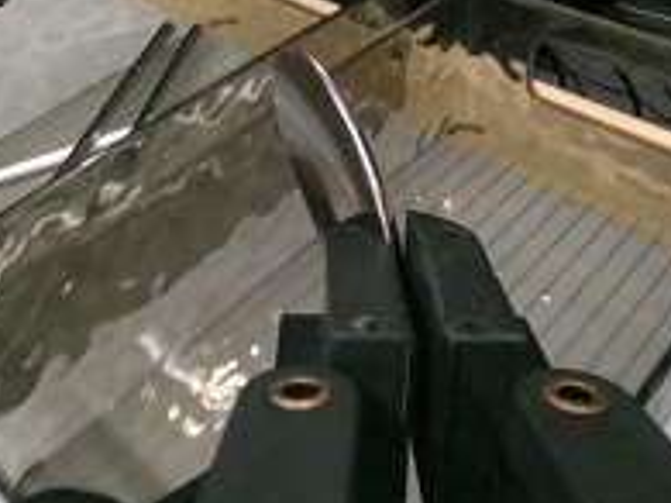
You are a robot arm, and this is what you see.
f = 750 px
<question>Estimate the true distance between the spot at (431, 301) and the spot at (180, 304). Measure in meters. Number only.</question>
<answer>0.219</answer>
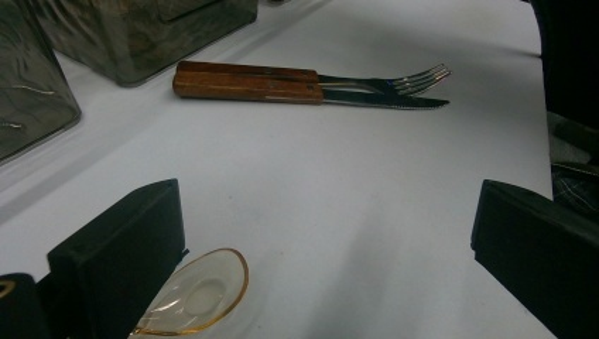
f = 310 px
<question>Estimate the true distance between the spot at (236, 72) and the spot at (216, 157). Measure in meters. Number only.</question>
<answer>0.069</answer>
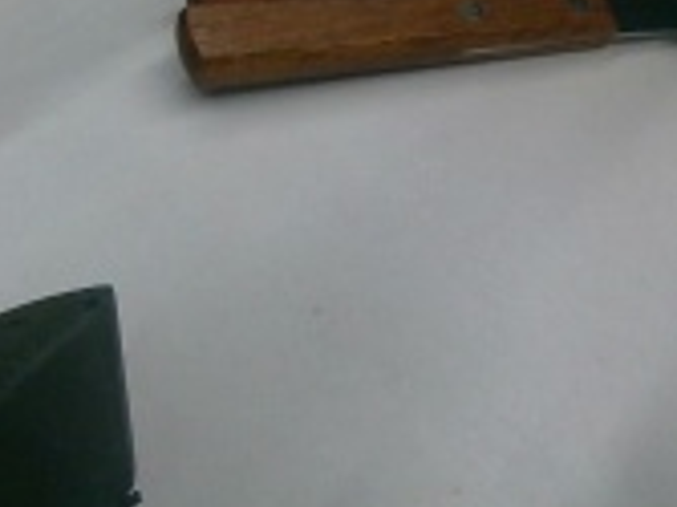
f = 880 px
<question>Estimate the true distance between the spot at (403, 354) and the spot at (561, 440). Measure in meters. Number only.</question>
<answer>0.031</answer>
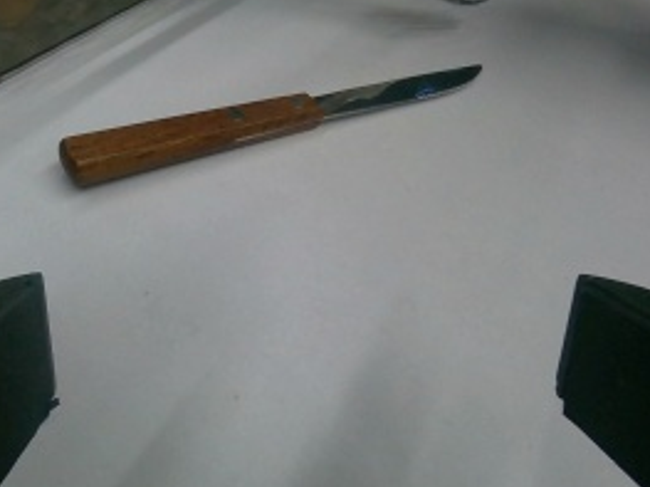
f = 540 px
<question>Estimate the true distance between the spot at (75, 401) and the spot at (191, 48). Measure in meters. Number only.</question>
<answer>0.167</answer>
